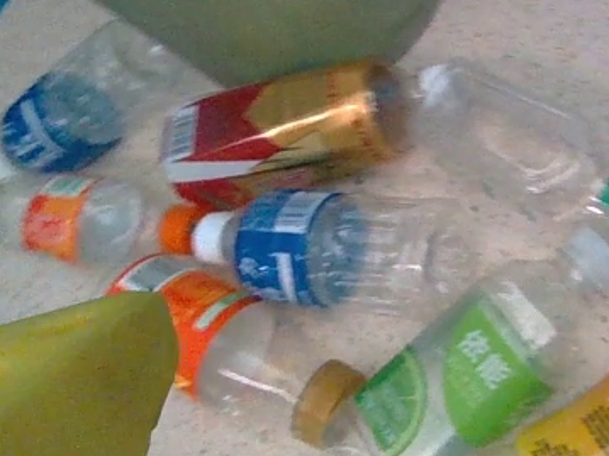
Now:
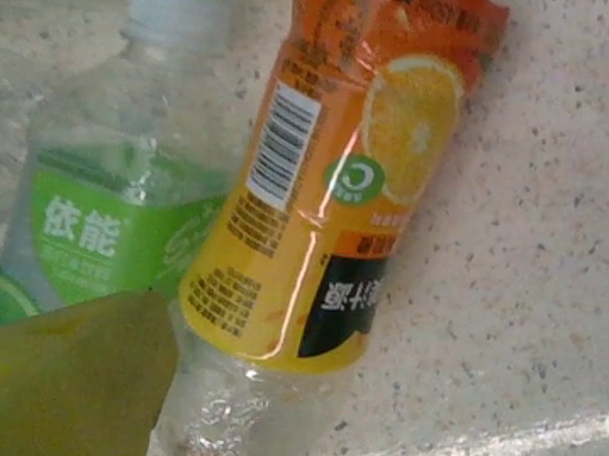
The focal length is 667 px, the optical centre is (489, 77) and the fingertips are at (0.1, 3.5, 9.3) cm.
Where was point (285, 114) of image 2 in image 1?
out of view
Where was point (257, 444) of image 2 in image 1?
out of view
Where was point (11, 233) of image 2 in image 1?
[431, 333]
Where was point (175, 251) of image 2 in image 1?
[518, 410]
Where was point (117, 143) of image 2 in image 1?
[535, 320]
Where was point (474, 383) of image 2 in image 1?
out of view
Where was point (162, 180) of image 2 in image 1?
[544, 359]
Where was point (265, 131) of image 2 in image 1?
out of view
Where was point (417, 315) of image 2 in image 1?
out of view
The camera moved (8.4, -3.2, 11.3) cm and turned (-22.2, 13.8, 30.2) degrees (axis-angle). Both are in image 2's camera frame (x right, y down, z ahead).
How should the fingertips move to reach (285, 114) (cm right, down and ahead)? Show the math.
In image 1: out of view, so can't triangulate
Depth ≈ 18.7 cm
Right of the camera = (x - centre x) × depth / focal length = (285 - 489) × 18.7 / 667 = -5.7 cm
Down from the camera = (y - centre y) × depth / focal length = (114 - 77) × 18.7 / 667 = 1.0 cm
Offset = (right, down, depth) - fingertips = (-5.7, 1.0, 18.7) - (0.1, 3.5, 9.3) = (-5.8, -2.5, 9.4) cm
Would closing now pinch that exact spot? no
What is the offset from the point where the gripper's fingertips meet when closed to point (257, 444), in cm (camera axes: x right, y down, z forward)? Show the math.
In image 1: out of view, so can't triangulate
Depth ≈ 19.1 cm
Right of the camera ≈ -6.7 cm
Down from the camera ≈ 10.7 cm
Offset = (right, down, depth) - fingertips = (-6.7, 10.7, 19.1) - (0.1, 3.5, 9.3) = (-6.8, 7.2, 9.8) cm
Would closing now pinch that exact spot? no
